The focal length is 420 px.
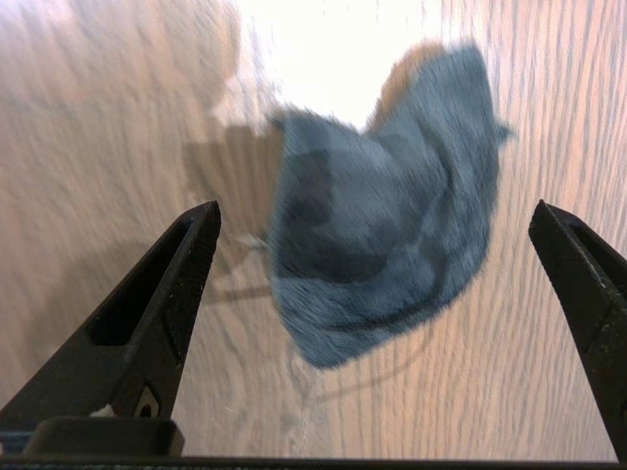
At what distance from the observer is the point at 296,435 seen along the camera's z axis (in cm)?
29.4

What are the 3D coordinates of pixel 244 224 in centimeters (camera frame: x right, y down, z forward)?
(-3.8, -0.6, 23.1)

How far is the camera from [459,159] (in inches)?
7.59

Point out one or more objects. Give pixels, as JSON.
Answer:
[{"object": "cloth", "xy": [383, 241]}]

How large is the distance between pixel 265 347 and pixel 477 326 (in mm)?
143

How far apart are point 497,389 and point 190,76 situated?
0.293m

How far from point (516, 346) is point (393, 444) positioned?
118 millimetres

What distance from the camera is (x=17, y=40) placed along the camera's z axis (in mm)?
187

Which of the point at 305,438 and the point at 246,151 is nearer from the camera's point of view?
the point at 246,151

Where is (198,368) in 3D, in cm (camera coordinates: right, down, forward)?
(-7.1, 8.2, 26.3)

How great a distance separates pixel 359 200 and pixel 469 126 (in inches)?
2.68

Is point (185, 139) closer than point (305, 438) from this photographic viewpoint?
Yes

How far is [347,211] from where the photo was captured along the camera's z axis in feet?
0.593

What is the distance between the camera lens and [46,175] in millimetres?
210

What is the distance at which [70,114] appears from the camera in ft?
0.659

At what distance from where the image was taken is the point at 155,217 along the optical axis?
22.4 cm

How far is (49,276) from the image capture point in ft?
0.755

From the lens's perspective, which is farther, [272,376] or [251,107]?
[272,376]
